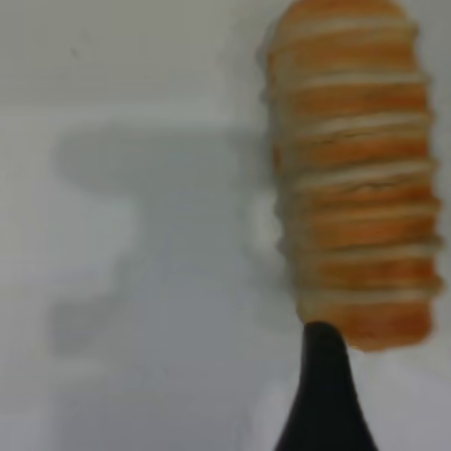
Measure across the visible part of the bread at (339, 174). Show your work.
Physical size ≈ 6.4 cm
Edges: (276, 181), (435, 165)
Apparent size = sqrt((435 - 276)^2 + (181 - 165)^2) = 160 px
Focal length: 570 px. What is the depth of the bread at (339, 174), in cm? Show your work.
Distance = focal length * physical size / apparent size = 570 * 6.4 / 160 = 22.8 cm
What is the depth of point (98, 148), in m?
0.245
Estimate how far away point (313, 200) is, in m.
0.223
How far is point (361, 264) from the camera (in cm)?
21.7
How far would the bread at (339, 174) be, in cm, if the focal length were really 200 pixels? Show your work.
Distance = focal length * physical size / apparent size = 200 * 6.4 / 160 = 8.0 cm
